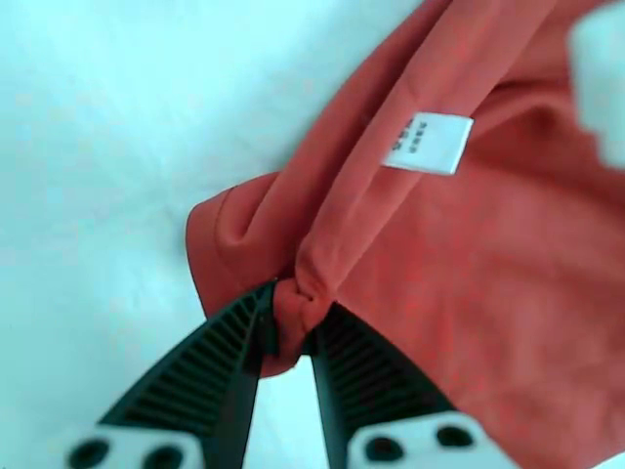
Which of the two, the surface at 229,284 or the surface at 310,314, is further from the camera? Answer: Seen from the camera, of the surface at 229,284 and the surface at 310,314 the further one is the surface at 229,284.
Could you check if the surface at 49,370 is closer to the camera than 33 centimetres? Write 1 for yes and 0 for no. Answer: 1
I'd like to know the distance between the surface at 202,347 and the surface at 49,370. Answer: The 3D distance between the surface at 202,347 and the surface at 49,370 comes to 12.4 centimetres.
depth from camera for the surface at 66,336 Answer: The camera sees the surface at 66,336 at a depth of 17.9 centimetres.
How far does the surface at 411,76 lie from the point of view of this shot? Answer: The distance from the camera to the surface at 411,76 is 12.4 centimetres.
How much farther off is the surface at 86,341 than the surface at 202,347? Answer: Subtracting the depth of the surface at 202,347 from that of the surface at 86,341 gives 7.8 centimetres.
